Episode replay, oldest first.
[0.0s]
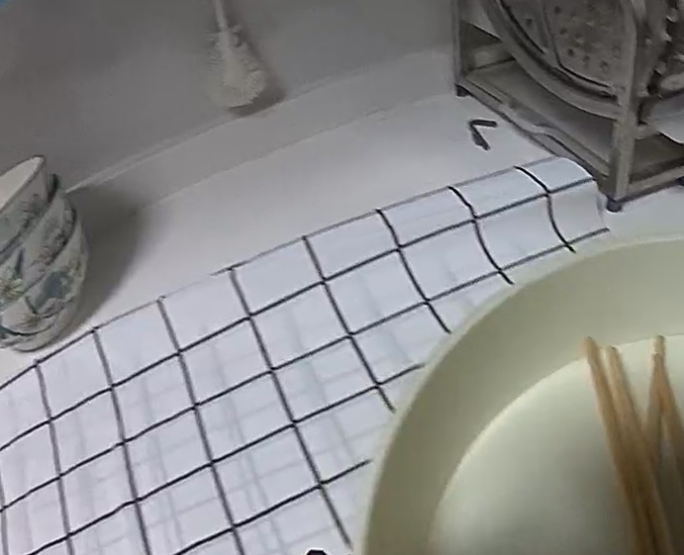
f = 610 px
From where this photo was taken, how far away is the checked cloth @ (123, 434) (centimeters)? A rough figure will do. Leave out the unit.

32

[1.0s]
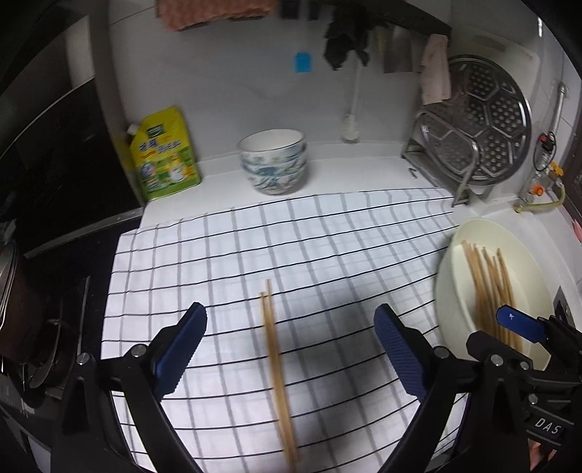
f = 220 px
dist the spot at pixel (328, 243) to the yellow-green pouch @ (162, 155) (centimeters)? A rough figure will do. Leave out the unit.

36

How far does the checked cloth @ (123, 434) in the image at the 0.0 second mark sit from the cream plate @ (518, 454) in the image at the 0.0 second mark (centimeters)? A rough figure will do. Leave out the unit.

22

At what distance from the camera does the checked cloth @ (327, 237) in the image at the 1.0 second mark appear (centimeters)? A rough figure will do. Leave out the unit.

35

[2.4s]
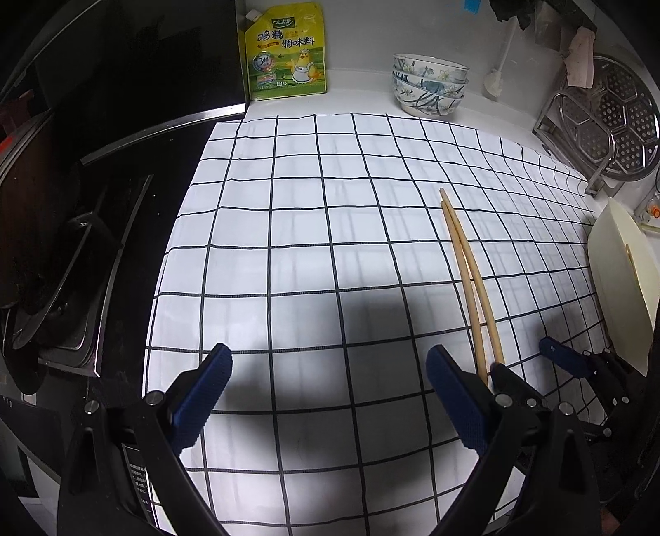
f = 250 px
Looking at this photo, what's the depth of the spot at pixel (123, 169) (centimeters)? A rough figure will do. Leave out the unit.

25

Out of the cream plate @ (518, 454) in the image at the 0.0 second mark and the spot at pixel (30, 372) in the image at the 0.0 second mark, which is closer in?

cream plate @ (518, 454) in the image at the 0.0 second mark

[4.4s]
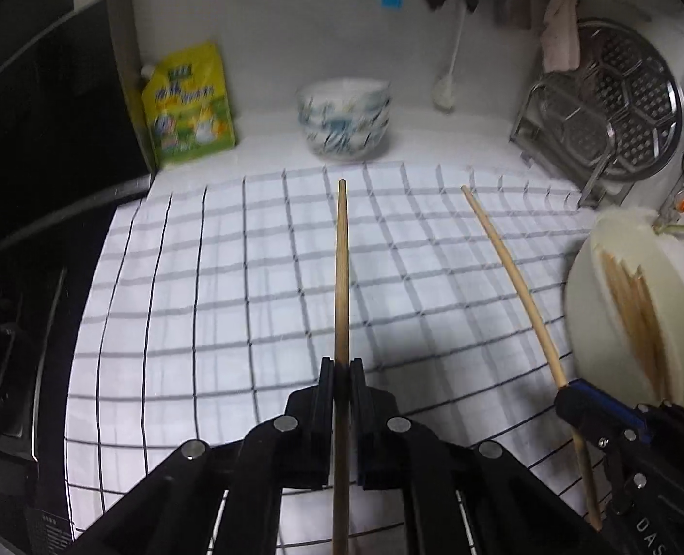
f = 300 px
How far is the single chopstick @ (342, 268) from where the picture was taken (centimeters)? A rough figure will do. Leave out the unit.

16

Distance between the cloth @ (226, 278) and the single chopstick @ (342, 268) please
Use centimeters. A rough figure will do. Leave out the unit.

14

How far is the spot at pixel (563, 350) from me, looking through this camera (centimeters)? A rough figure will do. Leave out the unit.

23

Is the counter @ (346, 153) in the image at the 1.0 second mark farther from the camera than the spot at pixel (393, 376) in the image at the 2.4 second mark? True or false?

True.

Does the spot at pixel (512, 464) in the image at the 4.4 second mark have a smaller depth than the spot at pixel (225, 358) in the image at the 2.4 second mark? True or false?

True.

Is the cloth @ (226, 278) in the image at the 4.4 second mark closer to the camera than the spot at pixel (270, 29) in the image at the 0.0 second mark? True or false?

True.

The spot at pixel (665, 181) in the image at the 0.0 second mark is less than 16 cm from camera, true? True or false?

False.

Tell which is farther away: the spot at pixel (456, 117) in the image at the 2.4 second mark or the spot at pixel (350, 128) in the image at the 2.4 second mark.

spot at pixel (456, 117) in the image at the 2.4 second mark

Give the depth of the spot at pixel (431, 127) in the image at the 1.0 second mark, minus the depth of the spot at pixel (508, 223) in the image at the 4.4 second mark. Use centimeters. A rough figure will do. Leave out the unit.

8

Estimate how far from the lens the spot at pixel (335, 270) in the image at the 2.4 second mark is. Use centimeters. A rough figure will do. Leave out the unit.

18

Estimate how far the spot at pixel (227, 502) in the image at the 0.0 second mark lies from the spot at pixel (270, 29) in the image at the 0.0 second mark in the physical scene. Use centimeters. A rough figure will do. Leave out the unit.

35

